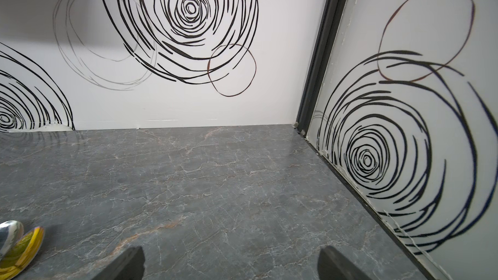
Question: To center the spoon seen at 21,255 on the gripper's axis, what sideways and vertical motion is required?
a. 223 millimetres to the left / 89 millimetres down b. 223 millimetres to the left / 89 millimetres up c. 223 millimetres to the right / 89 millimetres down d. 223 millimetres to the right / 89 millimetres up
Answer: a. 223 millimetres to the left / 89 millimetres down

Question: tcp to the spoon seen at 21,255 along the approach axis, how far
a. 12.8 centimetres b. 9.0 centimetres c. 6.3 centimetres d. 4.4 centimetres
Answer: c. 6.3 centimetres

